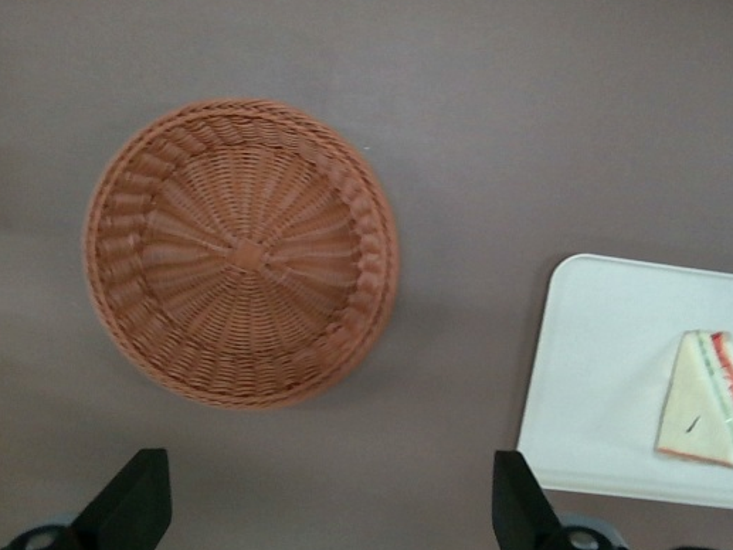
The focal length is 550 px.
Measured in 3D, the distance from the point at (0, 213) to the point at (621, 184) is 63 centimetres.
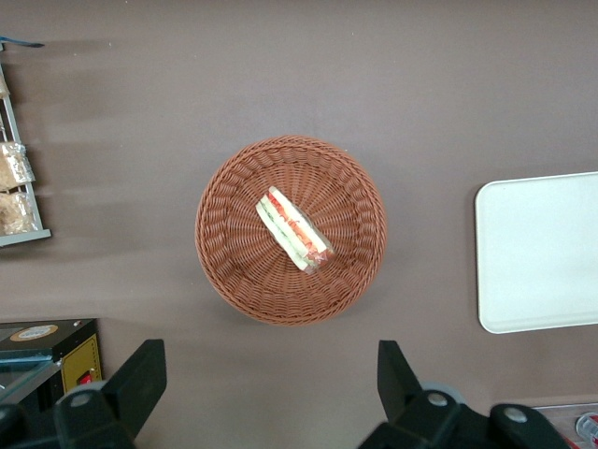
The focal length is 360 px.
Measured in 3D, the distance from the point at (297, 318) to the point at (156, 215) is 29 centimetres.
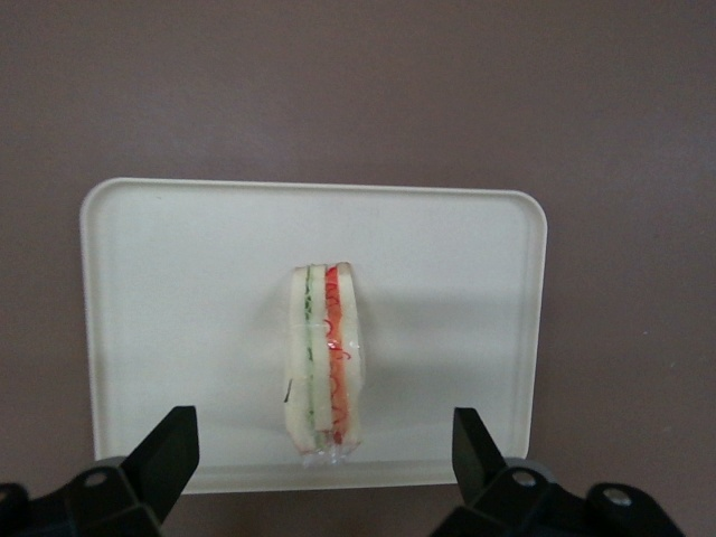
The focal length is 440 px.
Measured in 3D, the distance from the point at (68, 446) to the point at (326, 264) is 27 centimetres.
